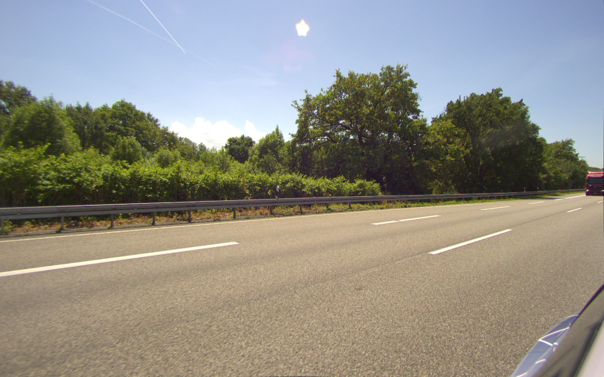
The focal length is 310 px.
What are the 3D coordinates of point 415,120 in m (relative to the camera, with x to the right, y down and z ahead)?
(13.62, -7.22, 36.13)

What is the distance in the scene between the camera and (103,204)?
10.0 metres

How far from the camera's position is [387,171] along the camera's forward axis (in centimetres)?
3339

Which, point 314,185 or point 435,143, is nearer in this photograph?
point 314,185

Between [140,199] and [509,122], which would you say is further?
[509,122]

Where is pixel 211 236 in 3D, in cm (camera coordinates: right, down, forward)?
(-241, 137, 869)

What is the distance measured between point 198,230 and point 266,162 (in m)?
25.0

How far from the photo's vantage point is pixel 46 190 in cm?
1060

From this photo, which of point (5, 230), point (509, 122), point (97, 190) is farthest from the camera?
point (509, 122)

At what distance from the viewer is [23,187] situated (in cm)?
1073

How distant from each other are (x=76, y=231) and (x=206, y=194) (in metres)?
6.65

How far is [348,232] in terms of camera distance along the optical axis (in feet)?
31.6

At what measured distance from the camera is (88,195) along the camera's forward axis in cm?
1149

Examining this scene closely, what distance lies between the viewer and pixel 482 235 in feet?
29.5

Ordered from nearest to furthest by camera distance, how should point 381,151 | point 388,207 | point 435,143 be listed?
point 388,207 < point 381,151 < point 435,143

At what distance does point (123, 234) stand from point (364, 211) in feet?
38.6

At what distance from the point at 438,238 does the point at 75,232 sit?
1031cm

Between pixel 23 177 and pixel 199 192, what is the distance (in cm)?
639

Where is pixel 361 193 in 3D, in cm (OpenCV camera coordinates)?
(468, 60, 2283)

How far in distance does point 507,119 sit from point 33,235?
4994cm

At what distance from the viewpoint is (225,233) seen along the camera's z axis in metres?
9.15

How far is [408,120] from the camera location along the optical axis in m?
31.8

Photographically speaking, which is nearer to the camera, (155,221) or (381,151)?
(155,221)
